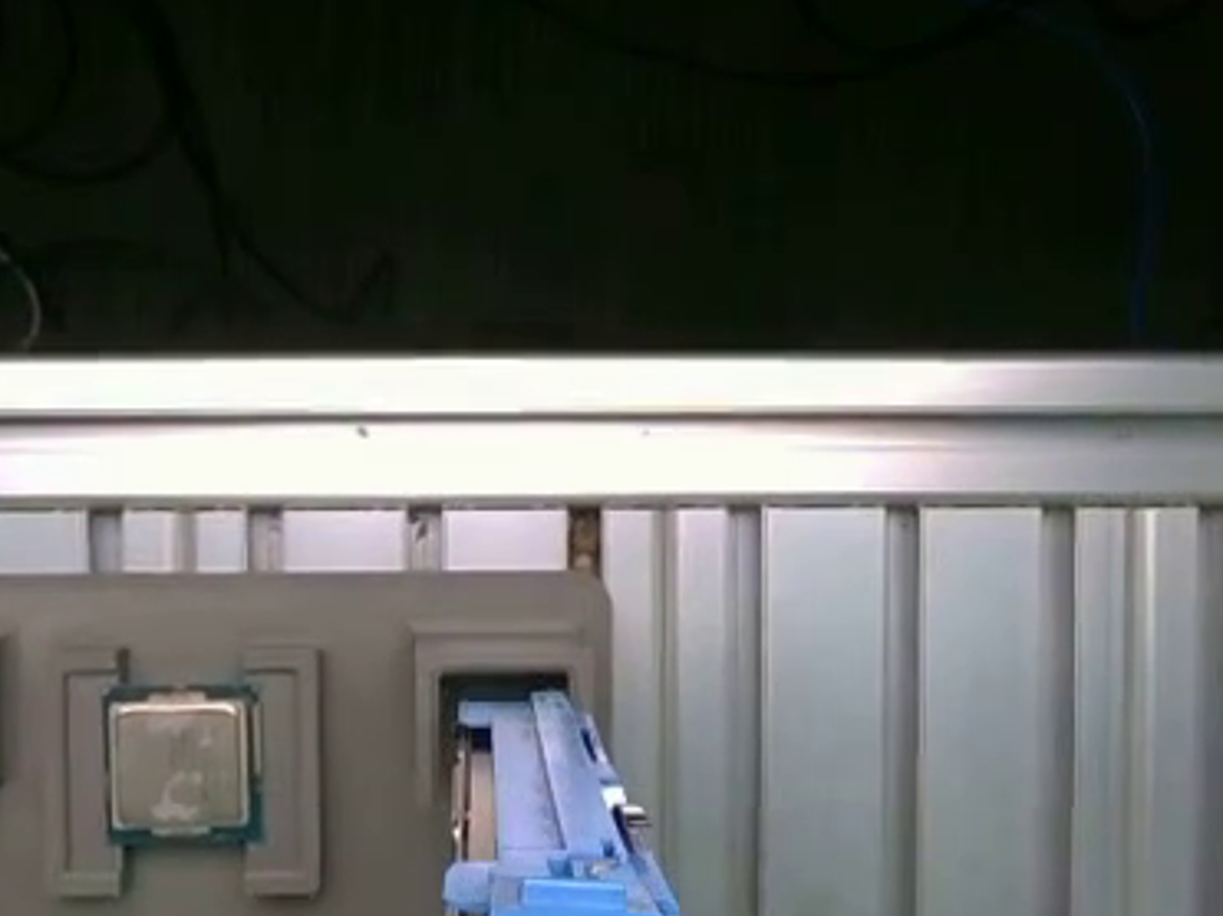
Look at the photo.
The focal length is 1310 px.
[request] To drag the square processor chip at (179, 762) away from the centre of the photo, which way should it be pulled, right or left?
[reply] left
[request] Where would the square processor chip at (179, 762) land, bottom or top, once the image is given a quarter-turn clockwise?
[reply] top
